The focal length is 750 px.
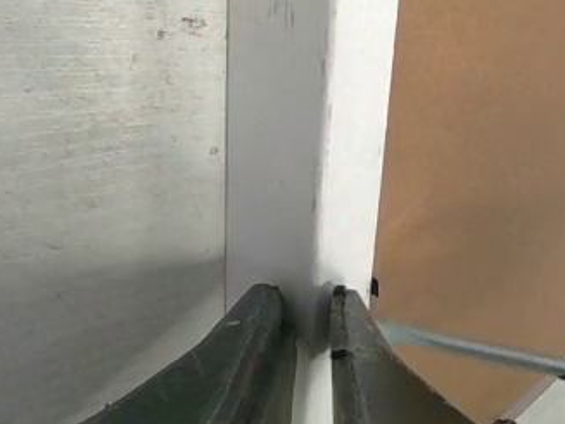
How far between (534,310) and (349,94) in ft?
0.492

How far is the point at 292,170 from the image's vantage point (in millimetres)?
137

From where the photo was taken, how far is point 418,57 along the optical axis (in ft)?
0.506

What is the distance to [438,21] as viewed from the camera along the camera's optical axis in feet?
0.509

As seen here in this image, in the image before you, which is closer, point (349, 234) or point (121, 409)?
point (121, 409)

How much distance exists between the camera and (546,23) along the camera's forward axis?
191 mm

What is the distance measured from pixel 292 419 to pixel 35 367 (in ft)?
0.159

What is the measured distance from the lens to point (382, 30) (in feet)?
0.431

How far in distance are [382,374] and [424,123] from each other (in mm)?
81

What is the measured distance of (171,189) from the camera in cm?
14.2

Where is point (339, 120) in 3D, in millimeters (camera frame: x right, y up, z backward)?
(10, 16, -131)

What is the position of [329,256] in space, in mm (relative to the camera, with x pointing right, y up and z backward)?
(9, -9, -142)

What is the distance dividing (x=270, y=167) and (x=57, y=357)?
0.168ft

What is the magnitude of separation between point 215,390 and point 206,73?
0.220ft

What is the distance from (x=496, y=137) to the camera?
19.1cm

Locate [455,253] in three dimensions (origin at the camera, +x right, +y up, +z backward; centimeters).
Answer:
(4.6, -1.1, -19.5)

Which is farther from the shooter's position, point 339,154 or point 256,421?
point 339,154

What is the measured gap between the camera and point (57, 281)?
5.12 inches

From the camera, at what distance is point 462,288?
205 mm

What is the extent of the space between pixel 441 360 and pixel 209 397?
0.448ft
